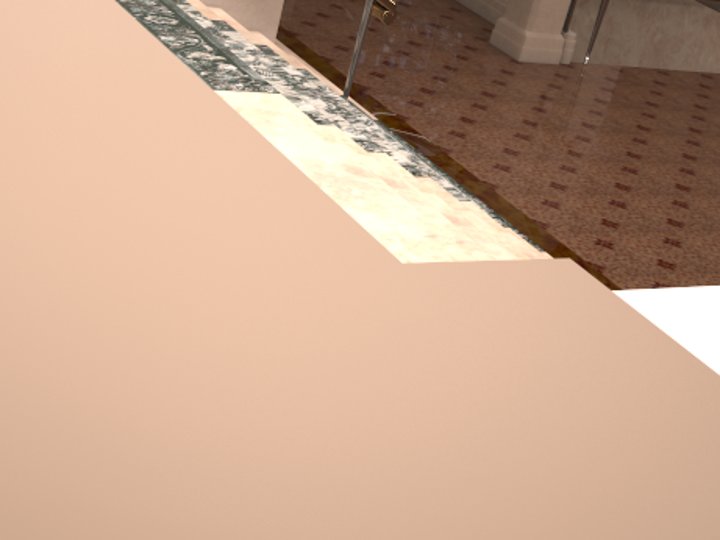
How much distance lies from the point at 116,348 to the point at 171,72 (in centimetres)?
244

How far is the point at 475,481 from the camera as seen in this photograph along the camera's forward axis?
140 inches

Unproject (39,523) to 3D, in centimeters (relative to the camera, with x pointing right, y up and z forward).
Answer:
(-69, -55, 300)

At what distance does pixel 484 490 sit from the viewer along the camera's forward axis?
354 centimetres

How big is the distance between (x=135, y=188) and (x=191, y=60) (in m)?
1.56

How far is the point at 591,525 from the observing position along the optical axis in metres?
3.51

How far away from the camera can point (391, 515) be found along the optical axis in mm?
3337

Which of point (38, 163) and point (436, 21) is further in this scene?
point (436, 21)

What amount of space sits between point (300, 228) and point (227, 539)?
1839 millimetres

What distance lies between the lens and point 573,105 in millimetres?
10671

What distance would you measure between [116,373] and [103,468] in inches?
17.4

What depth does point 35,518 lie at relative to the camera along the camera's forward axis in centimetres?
301

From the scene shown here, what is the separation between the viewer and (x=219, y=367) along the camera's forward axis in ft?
12.4

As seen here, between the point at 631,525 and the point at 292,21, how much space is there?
7.85 meters

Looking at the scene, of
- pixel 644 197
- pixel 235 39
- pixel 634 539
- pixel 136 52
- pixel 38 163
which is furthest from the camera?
pixel 644 197

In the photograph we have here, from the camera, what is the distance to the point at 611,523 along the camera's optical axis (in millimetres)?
3536

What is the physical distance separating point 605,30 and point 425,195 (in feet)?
38.6

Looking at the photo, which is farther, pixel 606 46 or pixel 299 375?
pixel 606 46

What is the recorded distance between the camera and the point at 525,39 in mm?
11386

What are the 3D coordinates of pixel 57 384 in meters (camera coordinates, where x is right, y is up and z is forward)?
(-0.77, -0.29, 3.52)

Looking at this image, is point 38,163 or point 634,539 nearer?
point 634,539

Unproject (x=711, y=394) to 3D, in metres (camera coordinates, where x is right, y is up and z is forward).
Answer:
(1.13, -0.40, 4.37)

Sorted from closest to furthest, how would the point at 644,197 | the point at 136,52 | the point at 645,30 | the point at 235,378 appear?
the point at 235,378 < the point at 136,52 < the point at 644,197 < the point at 645,30
